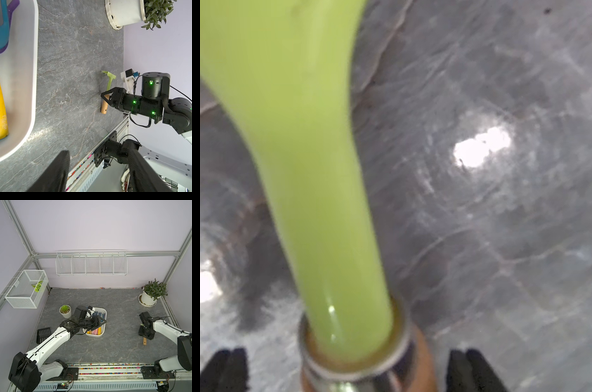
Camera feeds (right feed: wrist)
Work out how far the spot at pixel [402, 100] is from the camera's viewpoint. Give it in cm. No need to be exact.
9 cm.
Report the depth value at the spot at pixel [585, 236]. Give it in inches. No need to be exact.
4 in.
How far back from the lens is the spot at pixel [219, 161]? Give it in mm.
90 mm.
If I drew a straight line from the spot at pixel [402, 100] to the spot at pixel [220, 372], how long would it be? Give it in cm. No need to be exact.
6 cm.
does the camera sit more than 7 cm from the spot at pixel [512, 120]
Yes.
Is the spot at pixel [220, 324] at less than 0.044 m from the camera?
No.
